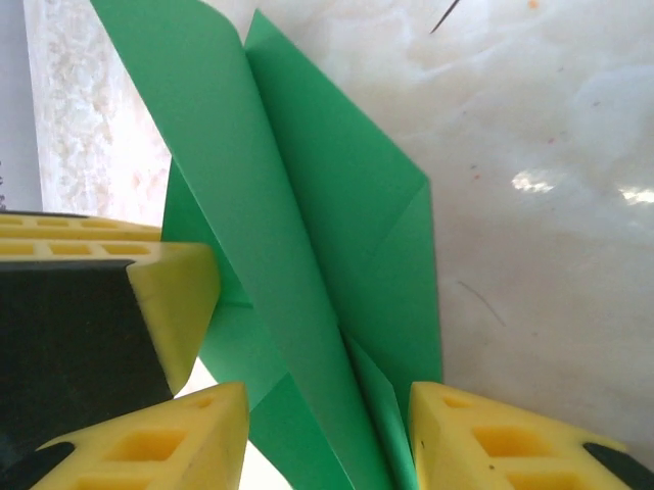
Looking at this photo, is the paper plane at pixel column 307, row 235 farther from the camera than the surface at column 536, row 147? Yes.
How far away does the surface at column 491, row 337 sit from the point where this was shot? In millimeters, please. 88 mm.
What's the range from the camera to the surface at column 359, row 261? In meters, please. 0.114 m.
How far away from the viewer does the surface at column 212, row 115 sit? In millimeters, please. 98 mm.
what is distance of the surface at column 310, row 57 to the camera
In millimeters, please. 120 mm.
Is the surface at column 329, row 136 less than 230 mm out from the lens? Yes.
